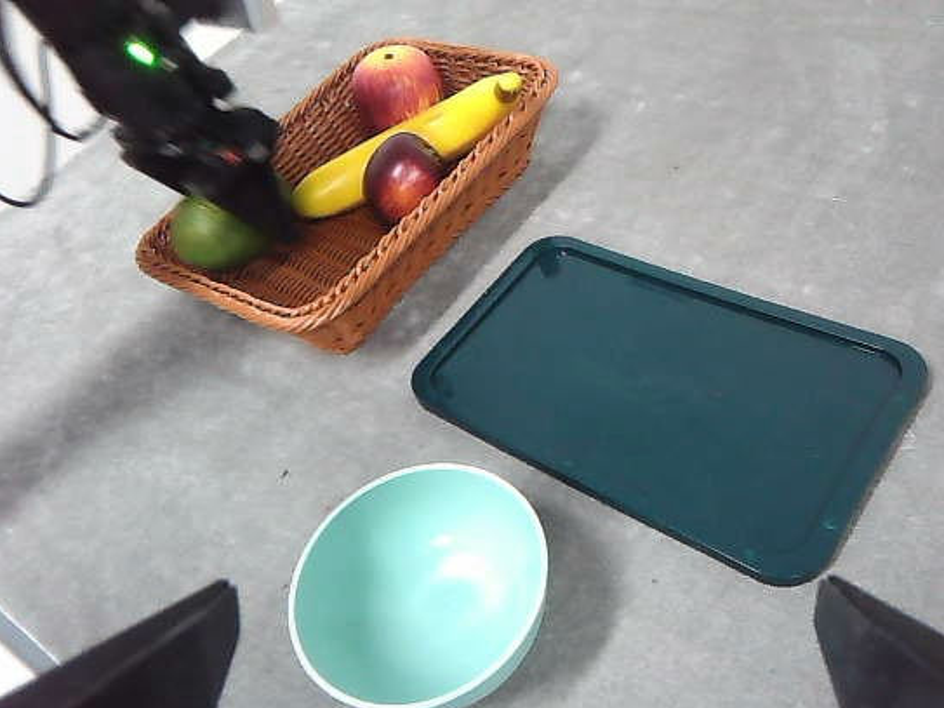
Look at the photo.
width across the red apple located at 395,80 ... 64 mm.
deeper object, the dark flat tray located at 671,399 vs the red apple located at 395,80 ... The red apple.
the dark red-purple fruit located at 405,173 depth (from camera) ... 534 mm.
